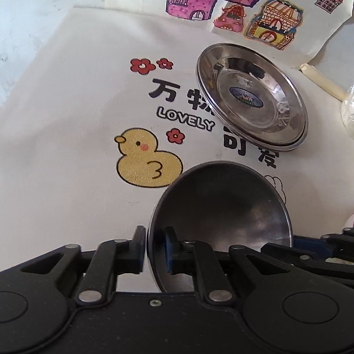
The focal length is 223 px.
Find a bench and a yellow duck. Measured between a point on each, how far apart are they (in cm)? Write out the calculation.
Bench: at (49, 211), depth: about 18.2 cm
Yellow duck: at (147, 161), depth: about 21.6 cm
Gap in the image plane: about 9.9 cm
Depth gap = 21.6 - 18.2 = 3.4 cm
Straight-line distance = sqrt(gap in the image plane^2 + depth gap^2) = sqrt(9.9^2 + 3.4^2) = 10.5 cm
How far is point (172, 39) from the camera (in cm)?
28.3
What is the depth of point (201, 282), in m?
0.067
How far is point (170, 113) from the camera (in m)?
0.239
